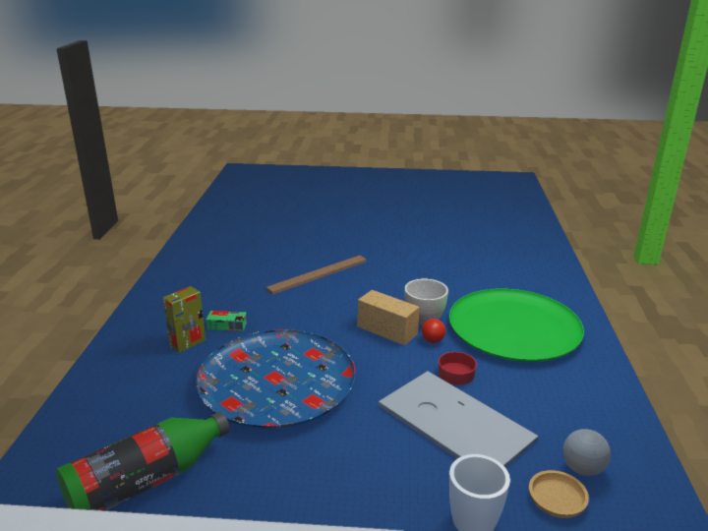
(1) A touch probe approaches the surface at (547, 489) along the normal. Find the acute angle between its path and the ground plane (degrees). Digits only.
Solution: 90
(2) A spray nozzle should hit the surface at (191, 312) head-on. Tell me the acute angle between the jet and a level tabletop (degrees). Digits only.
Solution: 0
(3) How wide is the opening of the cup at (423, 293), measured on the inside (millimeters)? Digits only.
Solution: 69
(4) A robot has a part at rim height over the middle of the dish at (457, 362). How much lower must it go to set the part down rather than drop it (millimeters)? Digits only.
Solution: 19
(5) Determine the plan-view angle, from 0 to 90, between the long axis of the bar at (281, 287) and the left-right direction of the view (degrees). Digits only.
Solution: 38
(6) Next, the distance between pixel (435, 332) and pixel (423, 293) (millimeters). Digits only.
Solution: 120
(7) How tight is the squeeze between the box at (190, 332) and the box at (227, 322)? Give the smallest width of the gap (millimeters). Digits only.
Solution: 20
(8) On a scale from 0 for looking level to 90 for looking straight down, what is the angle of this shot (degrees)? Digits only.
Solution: 27
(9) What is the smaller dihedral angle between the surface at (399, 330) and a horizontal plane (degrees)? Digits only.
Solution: 90
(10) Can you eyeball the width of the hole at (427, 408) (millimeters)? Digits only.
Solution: 27
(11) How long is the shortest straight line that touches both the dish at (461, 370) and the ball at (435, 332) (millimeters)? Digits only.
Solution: 45
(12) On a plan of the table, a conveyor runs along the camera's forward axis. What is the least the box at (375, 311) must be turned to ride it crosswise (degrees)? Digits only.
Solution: 36
